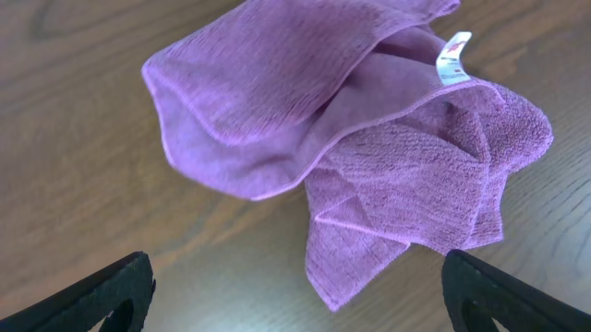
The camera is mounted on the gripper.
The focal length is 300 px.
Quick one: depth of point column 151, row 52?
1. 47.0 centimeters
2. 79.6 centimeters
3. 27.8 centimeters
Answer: 3
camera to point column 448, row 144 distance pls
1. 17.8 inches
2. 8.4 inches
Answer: 2
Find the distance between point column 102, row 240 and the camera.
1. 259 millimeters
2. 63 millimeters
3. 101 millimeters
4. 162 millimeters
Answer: 1
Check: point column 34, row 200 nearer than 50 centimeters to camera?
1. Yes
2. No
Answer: 1
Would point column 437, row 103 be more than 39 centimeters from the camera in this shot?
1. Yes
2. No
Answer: 2
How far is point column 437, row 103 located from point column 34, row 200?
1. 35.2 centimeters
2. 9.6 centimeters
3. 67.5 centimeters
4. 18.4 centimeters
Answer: 1
